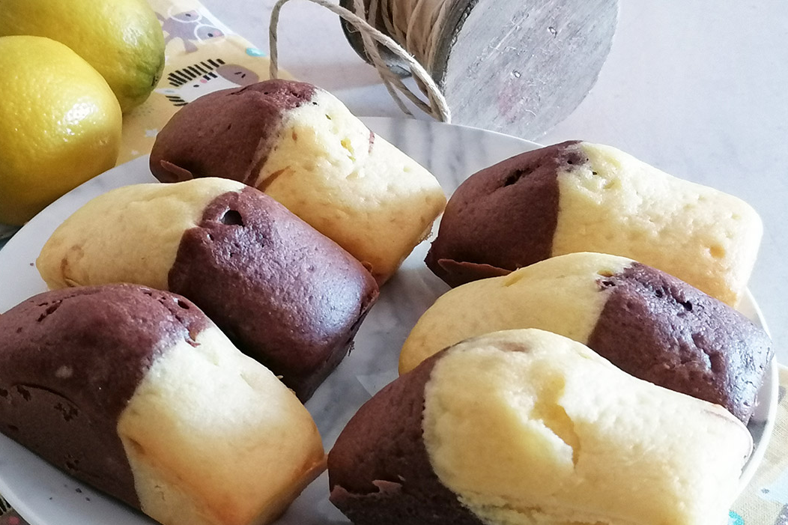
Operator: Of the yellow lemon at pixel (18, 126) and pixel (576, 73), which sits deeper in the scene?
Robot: Pixel (576, 73).
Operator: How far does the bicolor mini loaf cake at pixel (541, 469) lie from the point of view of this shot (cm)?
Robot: ~27.7 cm.
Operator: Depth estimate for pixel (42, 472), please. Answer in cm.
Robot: ~32.2 cm.
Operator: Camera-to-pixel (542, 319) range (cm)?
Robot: ~32.2 cm.
